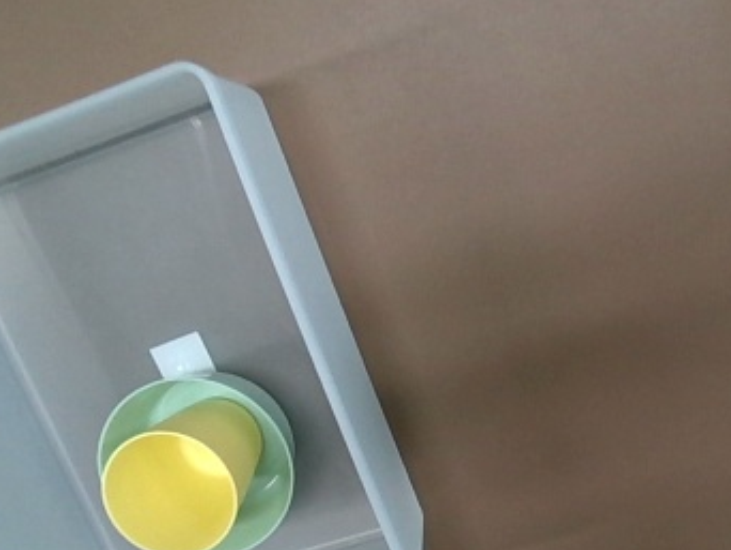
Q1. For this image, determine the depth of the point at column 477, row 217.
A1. about 499 millimeters

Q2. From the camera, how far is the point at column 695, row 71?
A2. about 459 millimeters

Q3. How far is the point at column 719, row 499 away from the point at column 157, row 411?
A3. about 363 millimeters

